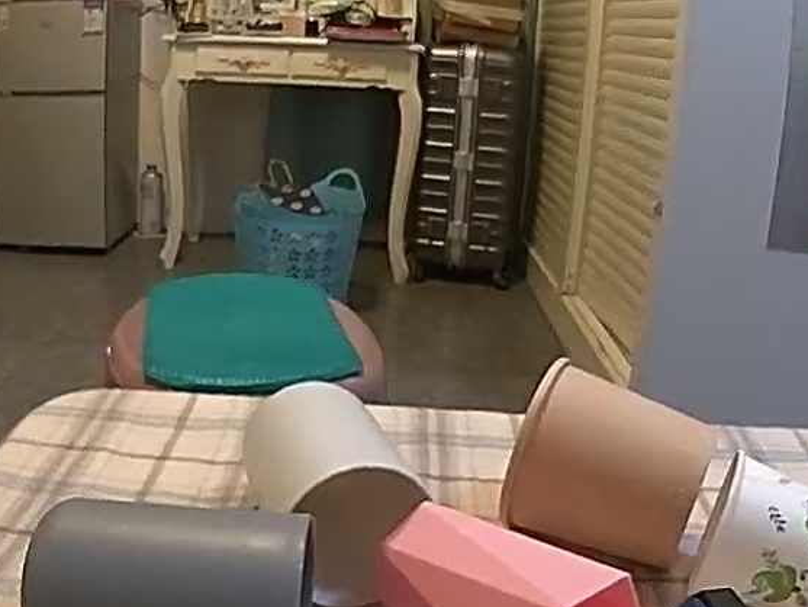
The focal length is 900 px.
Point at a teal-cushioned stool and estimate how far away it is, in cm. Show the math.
Location: (254, 334)
Edge pixels: (116, 326), (376, 340)
Size in the image = √((376 - 116)² + (340 - 326)²) = 260 px
True size ≈ 25.1 cm
Depth = focal length · true size / size in the image = 900 · 25.1 / 260 = 86.9 cm
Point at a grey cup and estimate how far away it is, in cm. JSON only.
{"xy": [134, 590], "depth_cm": 30.2}
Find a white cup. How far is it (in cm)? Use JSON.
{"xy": [786, 543], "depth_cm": 34.5}
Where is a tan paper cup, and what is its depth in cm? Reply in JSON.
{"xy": [609, 465], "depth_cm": 39.3}
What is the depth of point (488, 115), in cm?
252.1
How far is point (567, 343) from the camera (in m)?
2.208
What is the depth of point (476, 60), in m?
2.461
